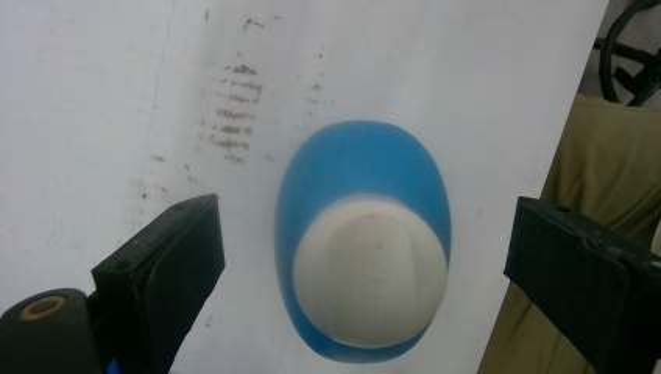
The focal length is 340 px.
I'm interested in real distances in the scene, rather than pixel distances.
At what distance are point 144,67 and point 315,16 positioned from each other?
0.133 m

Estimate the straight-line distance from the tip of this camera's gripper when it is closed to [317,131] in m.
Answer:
0.146

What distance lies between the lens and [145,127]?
10.09 inches

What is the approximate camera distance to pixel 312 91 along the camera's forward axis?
0.817 ft

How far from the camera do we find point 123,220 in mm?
266

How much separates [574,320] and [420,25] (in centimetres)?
22.1

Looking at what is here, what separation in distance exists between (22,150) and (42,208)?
0.154 feet

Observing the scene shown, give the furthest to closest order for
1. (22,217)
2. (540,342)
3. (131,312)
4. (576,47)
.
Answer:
(540,342) > (22,217) > (576,47) > (131,312)

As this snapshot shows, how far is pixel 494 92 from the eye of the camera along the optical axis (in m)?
0.245

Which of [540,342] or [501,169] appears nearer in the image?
[501,169]

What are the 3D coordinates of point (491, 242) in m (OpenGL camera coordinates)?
(0.124, -0.042, -0.259)

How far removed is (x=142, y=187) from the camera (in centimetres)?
26.2

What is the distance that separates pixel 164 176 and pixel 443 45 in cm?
23.0

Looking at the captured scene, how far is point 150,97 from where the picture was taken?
9.98 inches

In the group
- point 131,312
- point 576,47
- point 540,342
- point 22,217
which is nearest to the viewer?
point 131,312

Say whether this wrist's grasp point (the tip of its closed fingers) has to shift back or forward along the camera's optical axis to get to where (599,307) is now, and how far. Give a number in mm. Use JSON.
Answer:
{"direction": "back", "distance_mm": 46}

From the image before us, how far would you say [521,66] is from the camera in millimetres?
243

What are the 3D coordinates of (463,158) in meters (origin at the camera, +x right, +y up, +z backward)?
(0.099, 0.022, -0.252)

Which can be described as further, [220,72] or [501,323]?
[501,323]

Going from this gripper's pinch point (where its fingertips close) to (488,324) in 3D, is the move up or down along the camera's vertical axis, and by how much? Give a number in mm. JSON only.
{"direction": "down", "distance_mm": 102}

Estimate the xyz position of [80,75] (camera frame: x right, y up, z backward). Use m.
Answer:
(-0.189, 0.084, -0.253)

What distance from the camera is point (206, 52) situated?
0.814ft

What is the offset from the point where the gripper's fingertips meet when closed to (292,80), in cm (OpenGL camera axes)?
(-3.8, 8.6, -13.5)

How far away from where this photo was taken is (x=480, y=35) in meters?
0.241

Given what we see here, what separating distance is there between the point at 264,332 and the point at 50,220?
193 millimetres

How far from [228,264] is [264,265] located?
1.12 inches

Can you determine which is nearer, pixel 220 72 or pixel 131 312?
pixel 131 312
